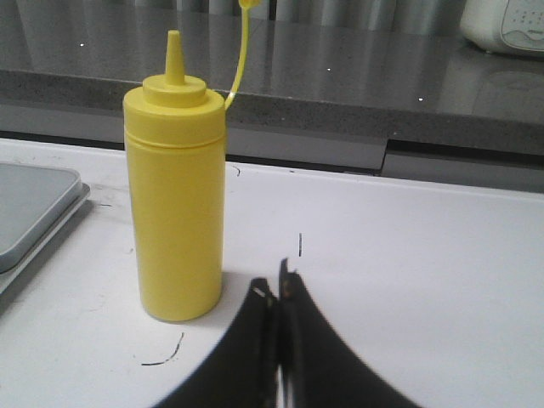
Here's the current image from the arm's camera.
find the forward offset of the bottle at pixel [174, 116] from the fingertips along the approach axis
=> 0.135 meters
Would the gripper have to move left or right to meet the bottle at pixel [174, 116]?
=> left
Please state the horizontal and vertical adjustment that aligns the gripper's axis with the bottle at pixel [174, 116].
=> 0.057 meters to the left / 0.029 meters up
